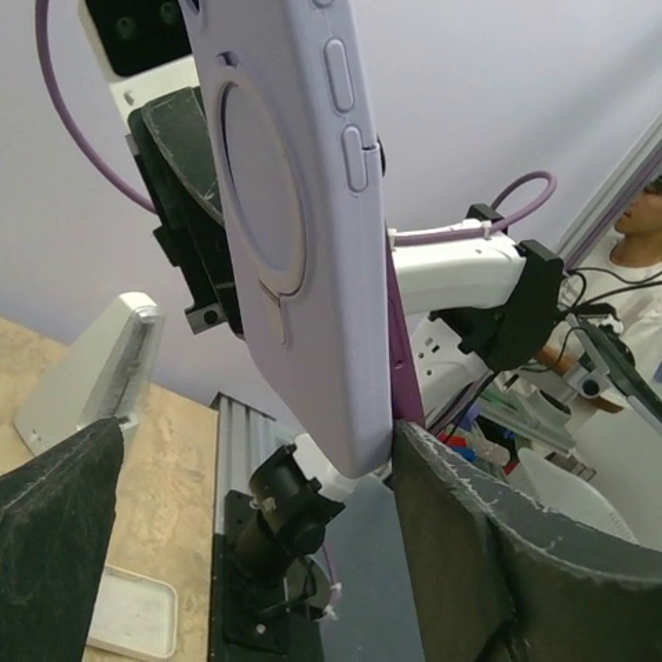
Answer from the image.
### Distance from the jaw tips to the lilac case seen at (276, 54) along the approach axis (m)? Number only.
0.020

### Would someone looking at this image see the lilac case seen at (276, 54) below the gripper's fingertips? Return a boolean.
false

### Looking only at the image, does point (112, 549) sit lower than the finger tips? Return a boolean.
true

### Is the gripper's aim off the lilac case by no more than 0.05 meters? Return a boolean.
false

